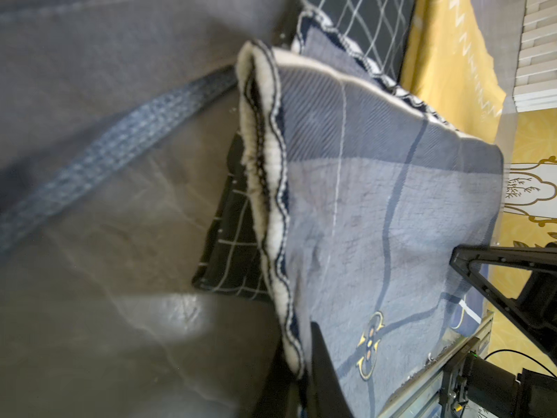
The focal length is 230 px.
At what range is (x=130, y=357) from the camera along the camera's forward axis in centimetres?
7.9

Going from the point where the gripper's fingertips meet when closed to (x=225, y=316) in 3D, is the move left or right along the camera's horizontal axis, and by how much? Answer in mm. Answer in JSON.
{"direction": "left", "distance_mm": 29}

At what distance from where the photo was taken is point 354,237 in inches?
4.29

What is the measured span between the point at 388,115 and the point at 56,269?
116mm

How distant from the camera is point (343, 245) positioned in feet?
0.34

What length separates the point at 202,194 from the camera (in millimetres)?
83

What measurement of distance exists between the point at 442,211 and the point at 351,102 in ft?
0.38

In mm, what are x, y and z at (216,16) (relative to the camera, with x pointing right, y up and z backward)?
(-17, 51, -67)

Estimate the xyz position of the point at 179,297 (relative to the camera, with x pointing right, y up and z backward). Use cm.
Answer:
(-3.4, -2.9, -8.5)

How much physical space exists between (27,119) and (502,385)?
52.1cm

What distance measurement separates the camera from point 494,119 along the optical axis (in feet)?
0.84

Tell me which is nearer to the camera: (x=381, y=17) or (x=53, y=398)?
(x=53, y=398)

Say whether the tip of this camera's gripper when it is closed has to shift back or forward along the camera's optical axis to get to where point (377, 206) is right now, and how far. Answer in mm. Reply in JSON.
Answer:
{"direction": "forward", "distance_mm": 18}

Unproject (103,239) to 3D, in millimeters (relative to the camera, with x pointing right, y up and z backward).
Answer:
(-48, -8, -69)

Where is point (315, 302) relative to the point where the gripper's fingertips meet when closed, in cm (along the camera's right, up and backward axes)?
(0.7, 1.2, -0.1)

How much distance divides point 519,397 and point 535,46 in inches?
23.93

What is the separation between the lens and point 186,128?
76mm

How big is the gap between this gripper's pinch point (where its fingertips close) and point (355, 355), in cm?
6.0

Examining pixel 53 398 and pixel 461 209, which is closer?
pixel 53 398

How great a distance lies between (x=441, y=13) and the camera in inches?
5.23

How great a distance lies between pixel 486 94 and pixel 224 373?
1.071 ft

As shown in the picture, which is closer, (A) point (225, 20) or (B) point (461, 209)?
(A) point (225, 20)

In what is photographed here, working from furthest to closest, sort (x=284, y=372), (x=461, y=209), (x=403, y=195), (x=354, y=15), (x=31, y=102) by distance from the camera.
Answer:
1. (x=461, y=209)
2. (x=403, y=195)
3. (x=354, y=15)
4. (x=284, y=372)
5. (x=31, y=102)

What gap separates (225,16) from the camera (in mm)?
68

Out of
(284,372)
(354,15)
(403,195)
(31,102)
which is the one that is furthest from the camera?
(403,195)

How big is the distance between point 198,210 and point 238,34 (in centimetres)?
5.4

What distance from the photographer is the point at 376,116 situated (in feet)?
0.29
